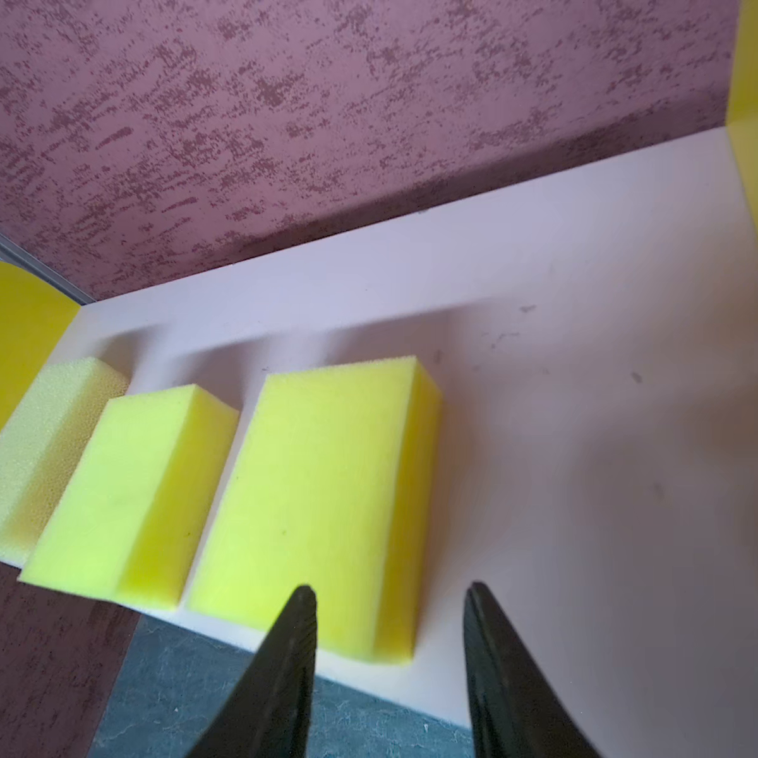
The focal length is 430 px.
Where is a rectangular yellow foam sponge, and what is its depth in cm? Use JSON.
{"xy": [321, 519], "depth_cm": 13.4}
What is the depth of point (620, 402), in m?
0.134
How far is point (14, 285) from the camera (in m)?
0.365
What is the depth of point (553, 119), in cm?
36.5
